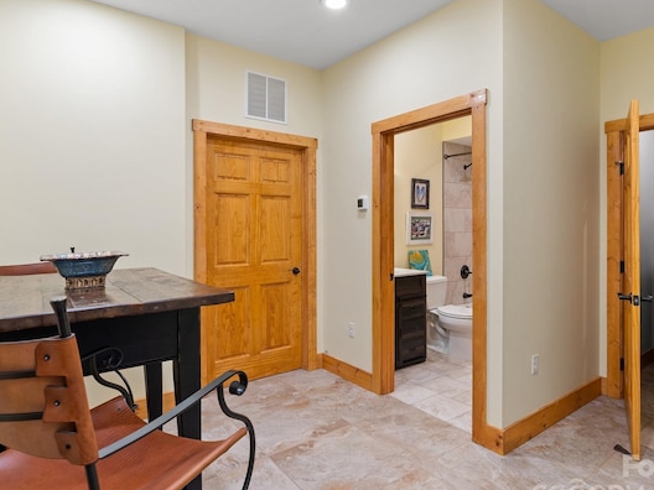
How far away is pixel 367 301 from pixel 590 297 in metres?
1.64

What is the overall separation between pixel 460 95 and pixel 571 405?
218 cm

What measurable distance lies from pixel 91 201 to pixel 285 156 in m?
1.54

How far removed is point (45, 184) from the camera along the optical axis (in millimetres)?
2549

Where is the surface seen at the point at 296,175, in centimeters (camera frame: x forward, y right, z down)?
(369, -26, -62)

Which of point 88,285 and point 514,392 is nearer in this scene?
point 88,285

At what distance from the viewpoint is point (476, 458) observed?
89.2 inches

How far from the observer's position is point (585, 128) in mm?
2841

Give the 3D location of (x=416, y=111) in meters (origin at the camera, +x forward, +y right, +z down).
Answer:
(2.75, 0.61, -0.90)

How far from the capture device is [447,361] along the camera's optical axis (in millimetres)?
3901

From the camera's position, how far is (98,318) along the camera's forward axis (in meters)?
1.20

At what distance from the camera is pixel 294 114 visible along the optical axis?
357 centimetres

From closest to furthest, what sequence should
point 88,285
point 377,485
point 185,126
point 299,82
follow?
point 88,285, point 377,485, point 185,126, point 299,82

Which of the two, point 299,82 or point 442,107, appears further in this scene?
point 299,82

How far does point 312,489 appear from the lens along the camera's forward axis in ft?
6.75

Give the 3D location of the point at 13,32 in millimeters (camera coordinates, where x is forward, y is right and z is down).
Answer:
(2431, -1751, -1194)

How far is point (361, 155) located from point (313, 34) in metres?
0.94

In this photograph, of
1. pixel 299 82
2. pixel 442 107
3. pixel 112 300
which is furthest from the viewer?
pixel 299 82

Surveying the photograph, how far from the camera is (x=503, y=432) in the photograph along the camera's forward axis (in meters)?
2.29

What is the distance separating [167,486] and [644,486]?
2189 millimetres

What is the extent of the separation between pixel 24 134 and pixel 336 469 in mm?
2530

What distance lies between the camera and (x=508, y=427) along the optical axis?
232 cm

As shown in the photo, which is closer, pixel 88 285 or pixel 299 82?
pixel 88 285
